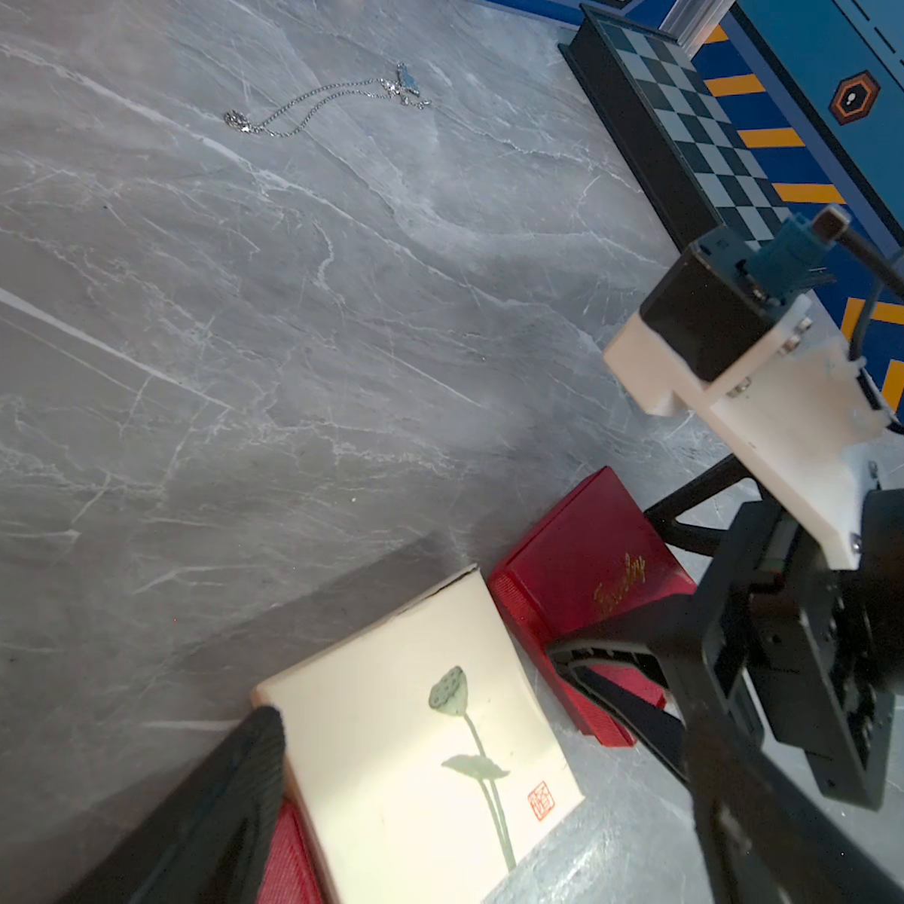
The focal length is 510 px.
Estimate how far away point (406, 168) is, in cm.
33.4
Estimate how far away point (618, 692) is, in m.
0.186
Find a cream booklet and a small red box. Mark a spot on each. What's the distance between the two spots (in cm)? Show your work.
Cream booklet: at (431, 780), depth ≈ 16.6 cm
Small red box: at (591, 563), depth ≈ 23.3 cm
Difference in the image plane ≈ 8.4 cm
Depth difference = 23.3 − 16.6 = 6.7 cm
Straight-line distance = √(difference in the image plane² + depth difference²) = √(8.4² + 6.7²) = 10.7 cm
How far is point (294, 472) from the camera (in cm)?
22.3
